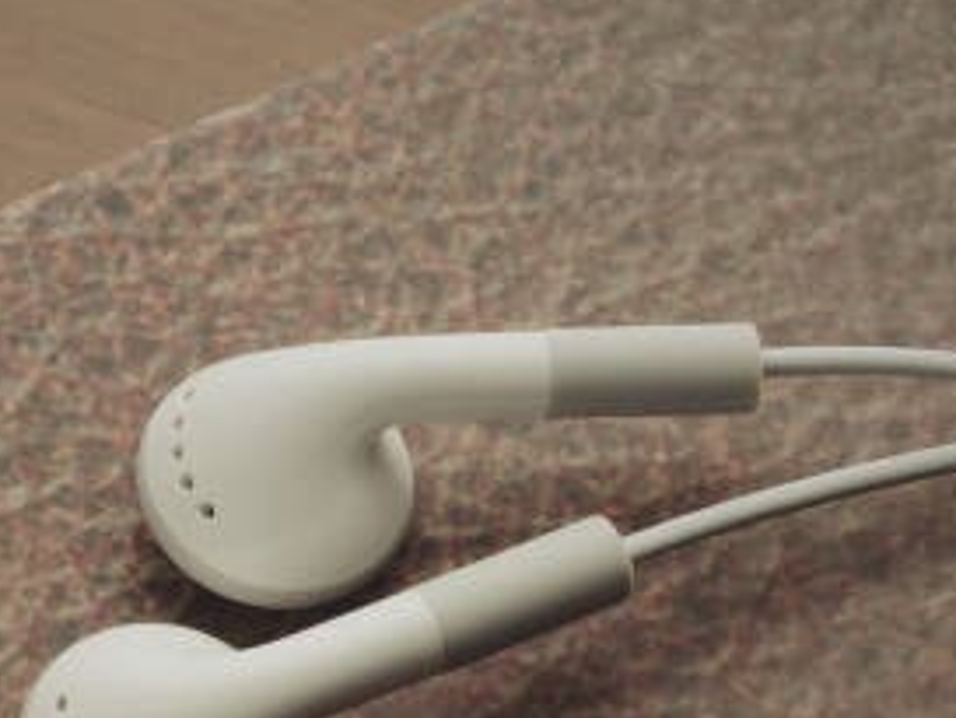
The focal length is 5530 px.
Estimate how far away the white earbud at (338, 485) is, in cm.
31.5
